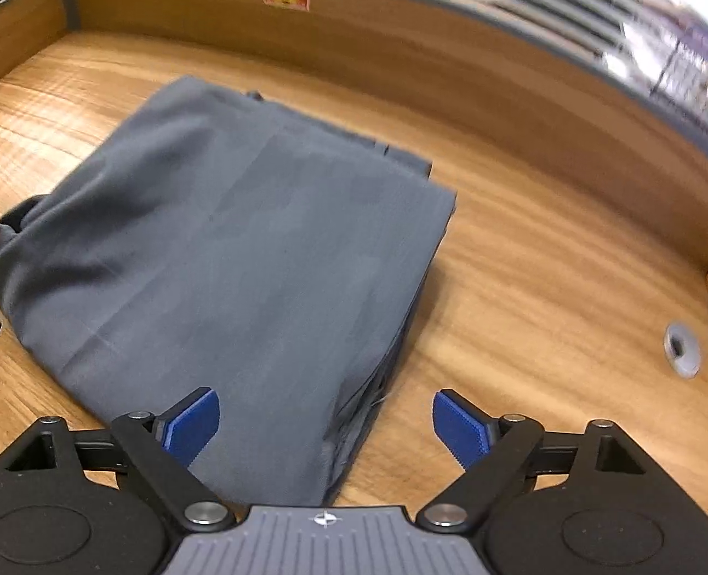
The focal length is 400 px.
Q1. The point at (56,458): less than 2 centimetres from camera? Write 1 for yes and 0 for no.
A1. 0

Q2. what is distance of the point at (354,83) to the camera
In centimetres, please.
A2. 41.0 centimetres

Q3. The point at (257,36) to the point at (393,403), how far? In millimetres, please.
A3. 429 millimetres

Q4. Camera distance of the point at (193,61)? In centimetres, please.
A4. 41.1 centimetres

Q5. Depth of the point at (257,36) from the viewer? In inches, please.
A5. 16.1 inches

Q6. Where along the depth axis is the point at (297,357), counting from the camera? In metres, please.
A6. 0.220 metres

